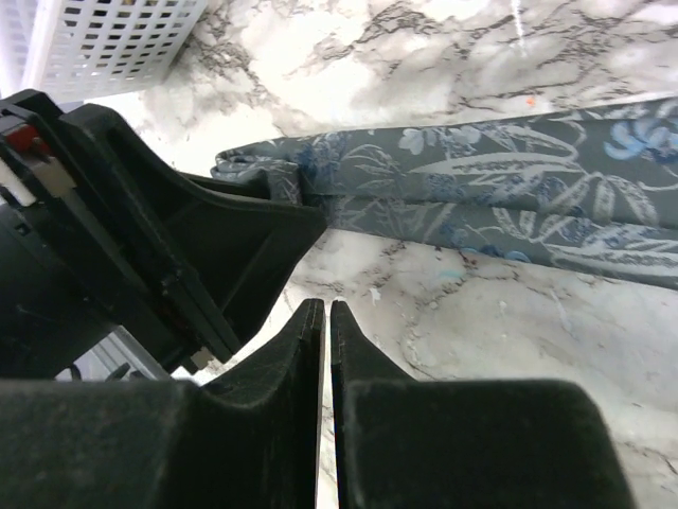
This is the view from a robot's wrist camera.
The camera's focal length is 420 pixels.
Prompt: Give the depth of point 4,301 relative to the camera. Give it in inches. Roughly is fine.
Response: roughly 5 in

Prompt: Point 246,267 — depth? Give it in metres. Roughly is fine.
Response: roughly 0.17 m

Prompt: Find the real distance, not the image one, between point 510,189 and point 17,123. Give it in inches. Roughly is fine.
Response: roughly 6 in

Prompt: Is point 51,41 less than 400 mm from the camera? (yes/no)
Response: yes

